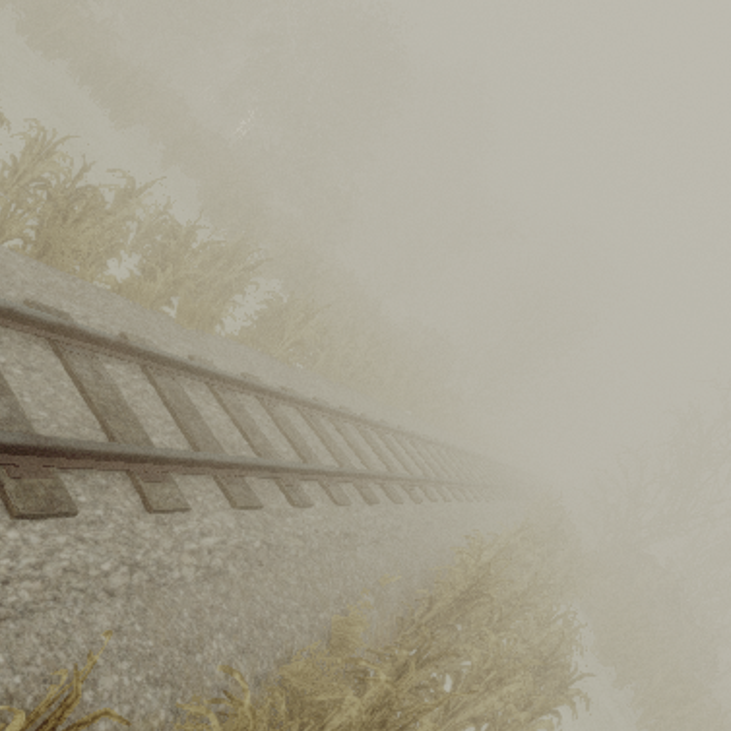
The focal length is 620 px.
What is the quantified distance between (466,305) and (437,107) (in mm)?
14450

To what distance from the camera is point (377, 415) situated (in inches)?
595

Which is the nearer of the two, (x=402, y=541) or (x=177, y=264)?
(x=402, y=541)

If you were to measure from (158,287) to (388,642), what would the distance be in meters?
6.22

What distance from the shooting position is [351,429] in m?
12.2

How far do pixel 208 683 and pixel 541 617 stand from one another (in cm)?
739

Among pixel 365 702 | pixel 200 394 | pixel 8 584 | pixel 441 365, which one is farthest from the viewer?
pixel 441 365

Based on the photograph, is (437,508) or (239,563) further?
(437,508)

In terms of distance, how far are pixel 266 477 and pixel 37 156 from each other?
603 cm

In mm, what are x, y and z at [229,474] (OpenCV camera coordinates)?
(-1375, 1127, 6499)

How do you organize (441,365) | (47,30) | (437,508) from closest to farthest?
(437,508) → (47,30) → (441,365)

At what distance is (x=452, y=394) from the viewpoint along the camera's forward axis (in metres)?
25.7

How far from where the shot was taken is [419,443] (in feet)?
54.1

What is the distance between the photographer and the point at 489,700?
7.03m

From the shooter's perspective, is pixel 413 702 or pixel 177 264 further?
pixel 177 264

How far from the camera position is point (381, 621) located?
7.75 m

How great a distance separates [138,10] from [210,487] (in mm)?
32229

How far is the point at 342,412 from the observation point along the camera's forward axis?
1156cm

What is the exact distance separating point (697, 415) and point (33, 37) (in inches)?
1114

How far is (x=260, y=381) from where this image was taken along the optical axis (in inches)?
382
